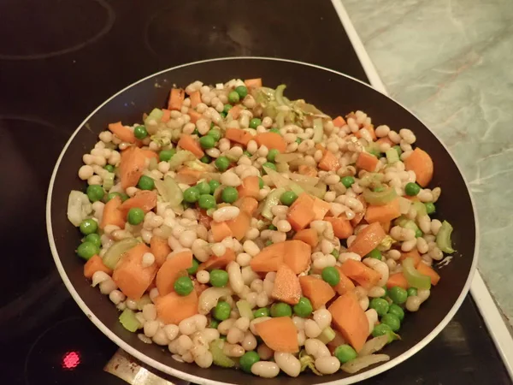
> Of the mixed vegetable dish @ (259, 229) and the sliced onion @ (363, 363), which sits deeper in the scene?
the mixed vegetable dish
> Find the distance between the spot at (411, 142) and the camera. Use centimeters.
49.3 cm
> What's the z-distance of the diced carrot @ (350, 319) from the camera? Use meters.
0.399 m
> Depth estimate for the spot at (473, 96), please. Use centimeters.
58.8 cm
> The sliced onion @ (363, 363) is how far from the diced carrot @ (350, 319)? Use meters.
0.025 m
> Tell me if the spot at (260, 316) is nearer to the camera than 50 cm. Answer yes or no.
yes
